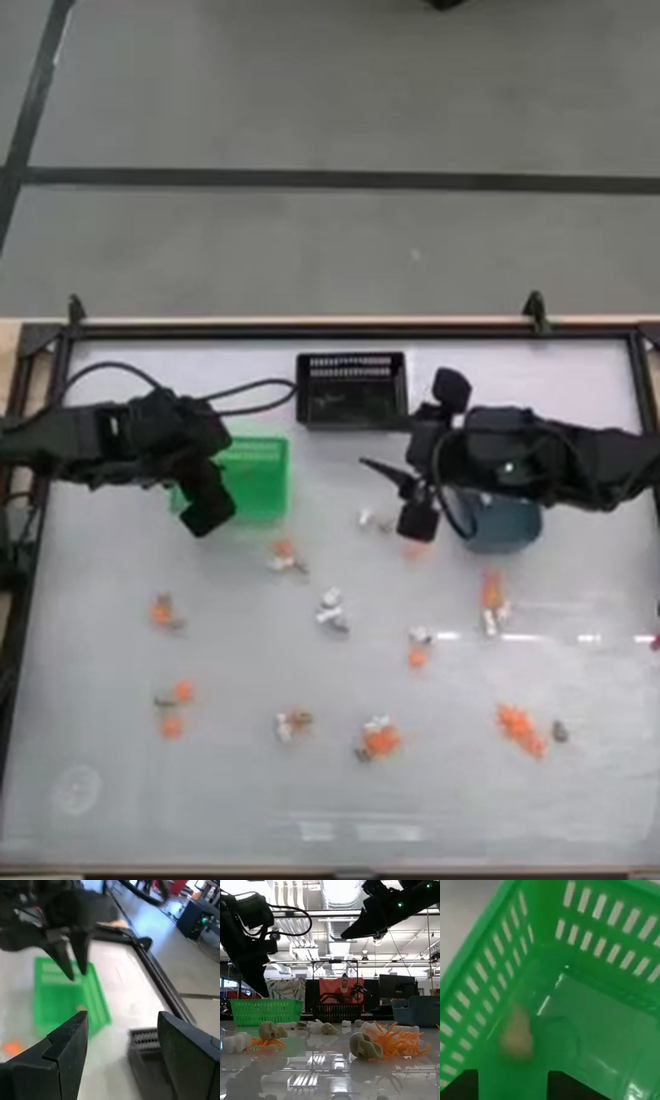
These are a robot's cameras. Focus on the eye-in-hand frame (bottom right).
The depth offset of the small tan trinket near (516, 1038) relative to pixel (585, 1087) is 8 cm.
The actual distance between pixel (585, 1087) and the small tan trinket near (516, 1038) is close to 8 cm.
The camera is separated from pixel (524, 943) by 17 cm.
The camera's distance to pixel (629, 994) comes out to 18 cm.
Out of pixel (572, 1027) and pixel (646, 897), closest to the camera is pixel (646, 897).
The z-distance from the camera to pixel (509, 914) is 15 cm.
Looking through the camera, pixel (566, 963) is about 19 cm away.
From pixel (646, 897) to pixel (572, 1027) it is 7 cm.
